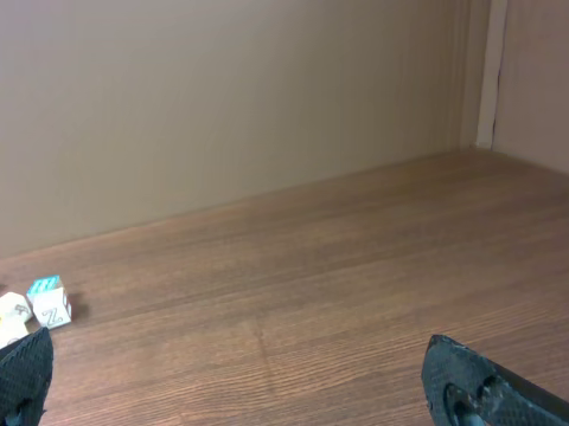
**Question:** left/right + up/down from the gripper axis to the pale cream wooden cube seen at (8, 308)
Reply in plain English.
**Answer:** Move 25.5 cm to the left and 20.0 cm down.

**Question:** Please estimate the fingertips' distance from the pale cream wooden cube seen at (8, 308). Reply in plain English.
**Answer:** 41.9 cm in a straight line.

